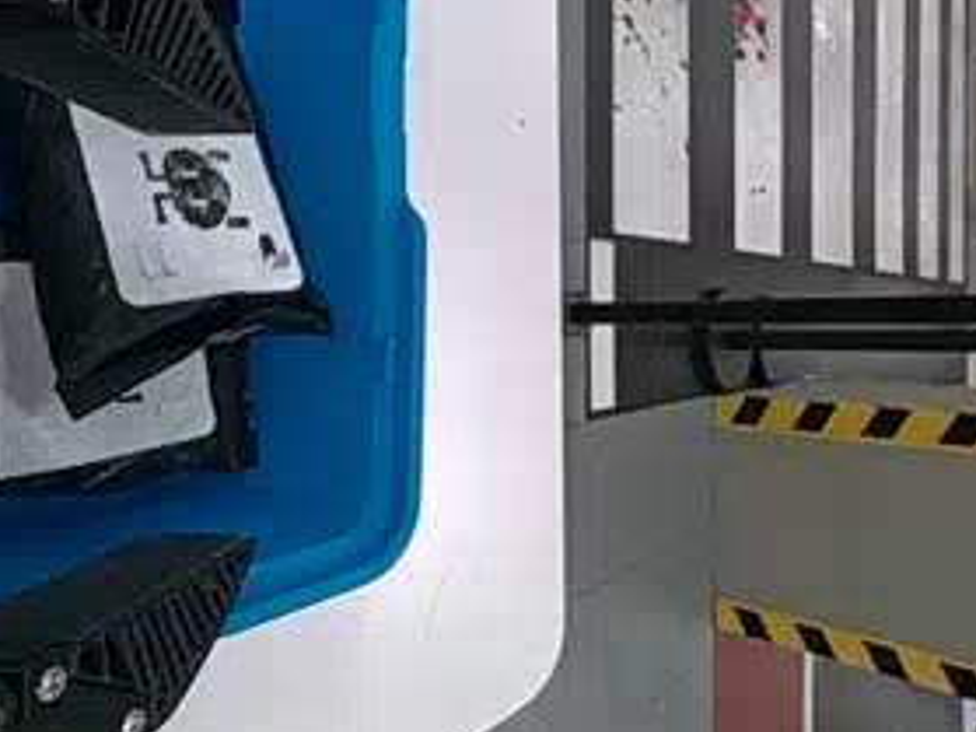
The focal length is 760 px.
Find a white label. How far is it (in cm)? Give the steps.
Pixel: (197, 239)
Edge pixels: (103, 219), (268, 175)
Span in pixels = sqrt((268 - 103)^2 + (219 - 175)^2) = 171 px
Real span: about 5.1 cm
Distance = focal length * real span / span in pixels = 760 * 5.1 / 171 = 22.7 cm
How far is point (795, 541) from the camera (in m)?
2.16
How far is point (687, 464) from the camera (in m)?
2.17
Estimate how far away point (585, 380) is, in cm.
176.7
